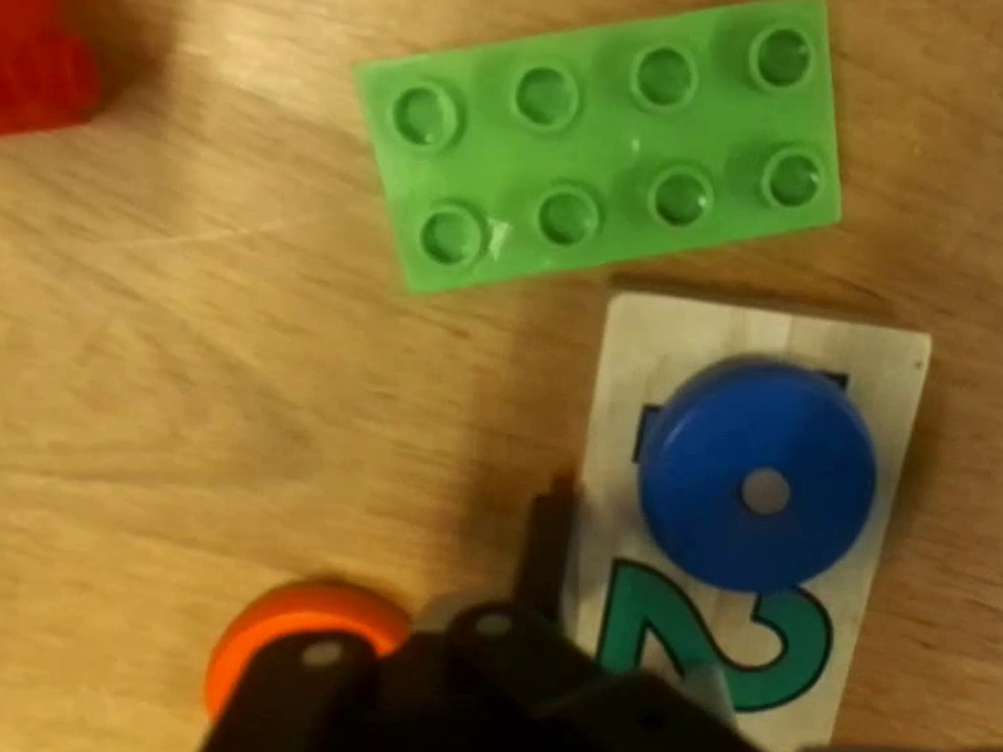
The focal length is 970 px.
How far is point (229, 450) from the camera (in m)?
0.164
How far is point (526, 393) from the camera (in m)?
0.167
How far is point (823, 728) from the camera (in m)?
0.180
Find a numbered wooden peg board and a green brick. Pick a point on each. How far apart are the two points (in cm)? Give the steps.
Numbered wooden peg board: at (651, 618), depth ~ 16.8 cm
Green brick: at (622, 141), depth ~ 13.5 cm
Difference across the image ~ 7.4 cm
Depth difference = 16.8 - 13.5 = 3.3 cm
Total distance = sqrt(difference across the image**2 + depth difference**2) = sqrt(7.4**2 + 3.3**2) = 8.1 cm
